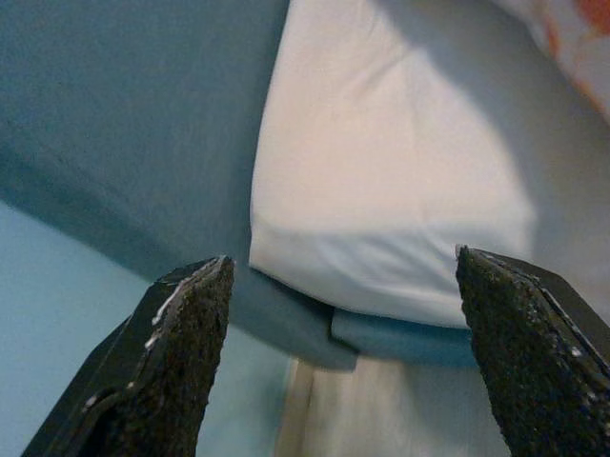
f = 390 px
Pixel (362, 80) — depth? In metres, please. It's 0.366 metres away.
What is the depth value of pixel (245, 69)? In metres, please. Its depth is about 0.384 metres.
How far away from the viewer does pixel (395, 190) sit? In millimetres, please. 286 millimetres or so.
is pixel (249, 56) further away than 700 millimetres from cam No
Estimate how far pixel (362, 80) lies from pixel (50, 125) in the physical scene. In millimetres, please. They're about 259 millimetres apart.
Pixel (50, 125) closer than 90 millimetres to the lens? No
